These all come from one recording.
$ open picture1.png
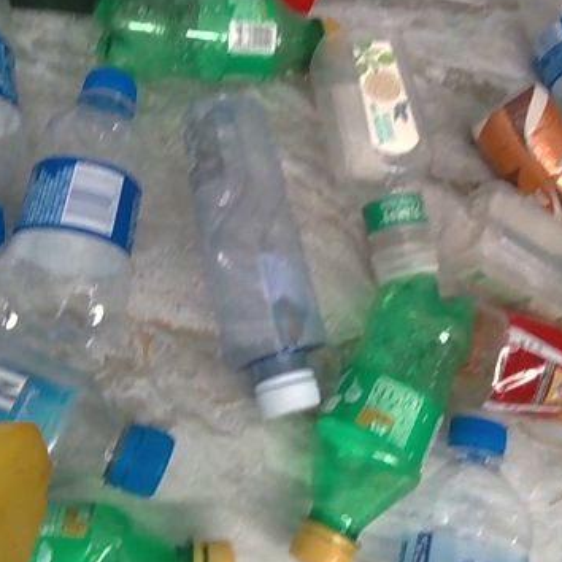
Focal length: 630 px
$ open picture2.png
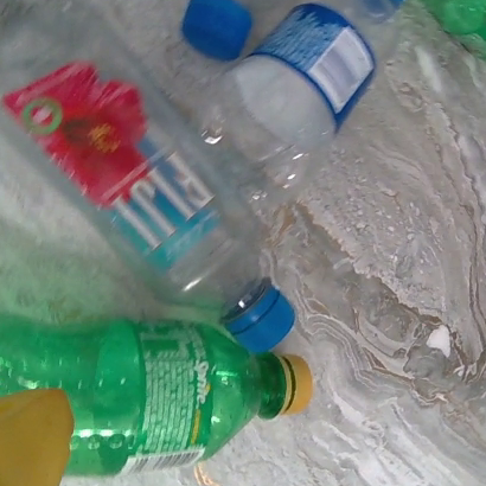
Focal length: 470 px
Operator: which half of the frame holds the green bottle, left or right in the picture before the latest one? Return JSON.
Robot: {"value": "right"}
